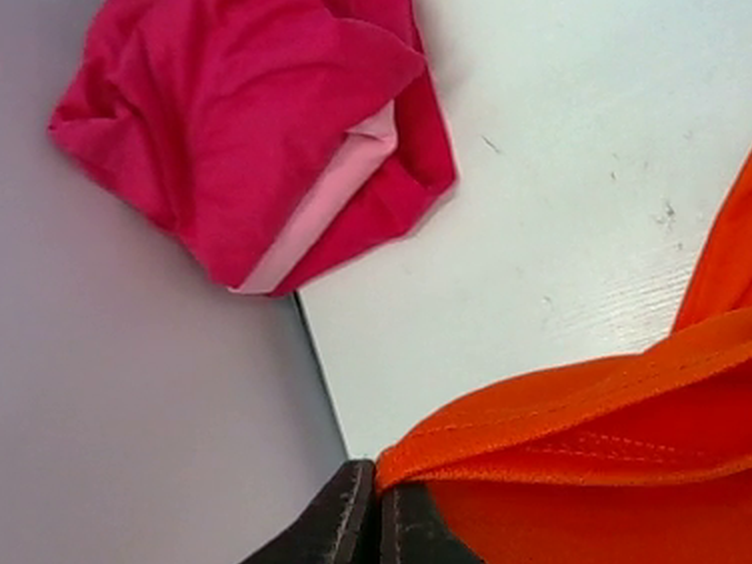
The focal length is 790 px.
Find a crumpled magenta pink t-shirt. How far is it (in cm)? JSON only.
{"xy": [251, 93], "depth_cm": 50.2}
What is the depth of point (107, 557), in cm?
44.4
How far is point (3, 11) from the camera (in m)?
0.506
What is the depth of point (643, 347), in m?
0.496
